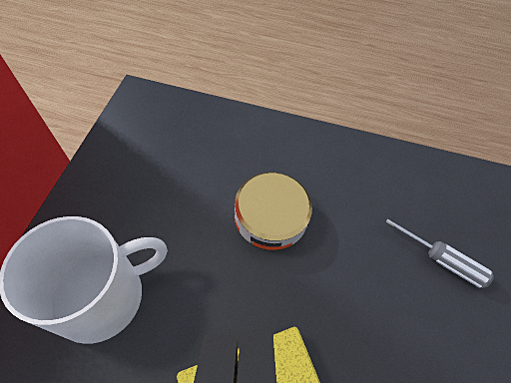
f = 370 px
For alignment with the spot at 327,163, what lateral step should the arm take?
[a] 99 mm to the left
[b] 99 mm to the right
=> b
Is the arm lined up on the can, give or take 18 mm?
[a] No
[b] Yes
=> a
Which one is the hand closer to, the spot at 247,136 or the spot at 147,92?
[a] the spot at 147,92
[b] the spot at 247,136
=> b
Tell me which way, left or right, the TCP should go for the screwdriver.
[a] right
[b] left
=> a
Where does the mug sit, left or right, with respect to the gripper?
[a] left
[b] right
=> a
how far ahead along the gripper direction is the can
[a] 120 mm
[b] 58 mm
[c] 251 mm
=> c
